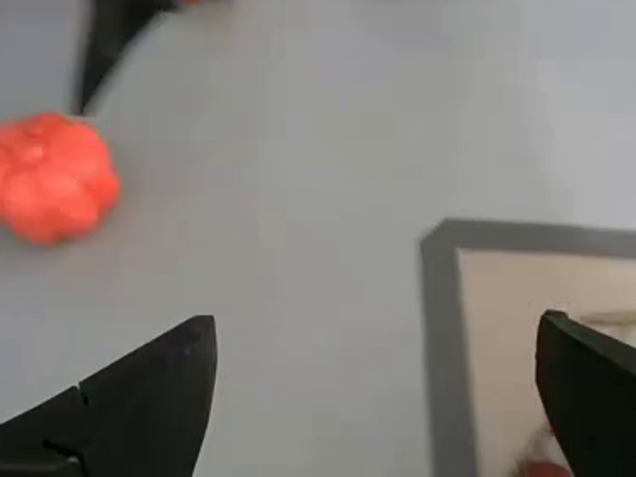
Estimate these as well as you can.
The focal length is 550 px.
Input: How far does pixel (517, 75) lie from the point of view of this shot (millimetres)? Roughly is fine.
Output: 447mm
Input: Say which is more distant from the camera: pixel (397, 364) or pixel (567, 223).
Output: pixel (567, 223)
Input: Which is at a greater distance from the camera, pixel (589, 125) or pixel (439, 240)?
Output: pixel (589, 125)
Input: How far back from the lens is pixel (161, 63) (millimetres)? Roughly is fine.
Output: 429mm
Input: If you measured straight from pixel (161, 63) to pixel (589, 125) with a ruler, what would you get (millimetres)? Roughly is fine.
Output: 335mm
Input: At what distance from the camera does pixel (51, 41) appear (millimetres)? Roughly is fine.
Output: 436mm
